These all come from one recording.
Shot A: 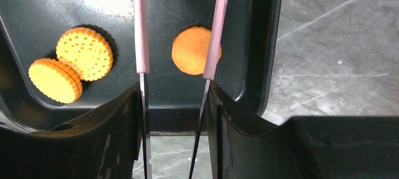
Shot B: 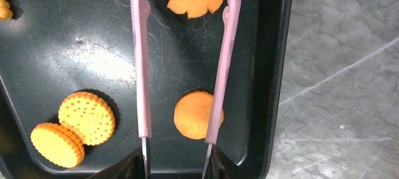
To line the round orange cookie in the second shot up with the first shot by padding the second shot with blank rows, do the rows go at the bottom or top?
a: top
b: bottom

b

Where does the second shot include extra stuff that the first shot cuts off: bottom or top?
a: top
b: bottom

a

